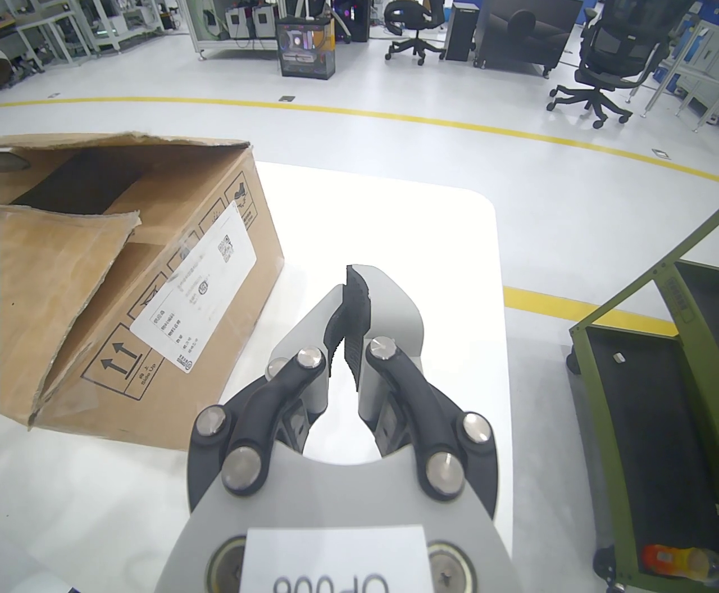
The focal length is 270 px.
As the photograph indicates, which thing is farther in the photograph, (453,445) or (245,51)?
(245,51)

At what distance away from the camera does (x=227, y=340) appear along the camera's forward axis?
0.823 ft

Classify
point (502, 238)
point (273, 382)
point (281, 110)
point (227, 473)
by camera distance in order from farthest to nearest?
point (281, 110) → point (502, 238) → point (273, 382) → point (227, 473)

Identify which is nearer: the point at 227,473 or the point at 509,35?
the point at 227,473

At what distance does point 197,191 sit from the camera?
0.637ft

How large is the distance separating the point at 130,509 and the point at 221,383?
0.397 ft

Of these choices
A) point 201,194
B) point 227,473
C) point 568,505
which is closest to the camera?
point 227,473

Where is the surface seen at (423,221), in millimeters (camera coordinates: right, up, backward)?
(103, 96, -394)

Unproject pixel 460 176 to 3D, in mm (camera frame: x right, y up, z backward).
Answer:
(602, 618, -1480)

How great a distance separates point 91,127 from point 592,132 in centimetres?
370.7

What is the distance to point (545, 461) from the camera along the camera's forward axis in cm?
69.3

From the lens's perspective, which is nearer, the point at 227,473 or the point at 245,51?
the point at 227,473

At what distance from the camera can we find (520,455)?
27.72 inches

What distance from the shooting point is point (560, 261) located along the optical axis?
3.678ft

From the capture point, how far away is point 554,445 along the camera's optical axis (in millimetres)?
717

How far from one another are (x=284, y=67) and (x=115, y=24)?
283.8 cm

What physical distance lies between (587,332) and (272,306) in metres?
0.904

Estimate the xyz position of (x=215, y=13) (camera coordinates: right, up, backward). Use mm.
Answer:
(-1370, 2736, -2437)

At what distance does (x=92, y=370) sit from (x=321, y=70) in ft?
9.864

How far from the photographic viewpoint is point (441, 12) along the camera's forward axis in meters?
2.464

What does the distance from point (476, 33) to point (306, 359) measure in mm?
3699

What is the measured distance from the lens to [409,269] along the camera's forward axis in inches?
13.33

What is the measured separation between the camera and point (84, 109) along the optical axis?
2.003 m
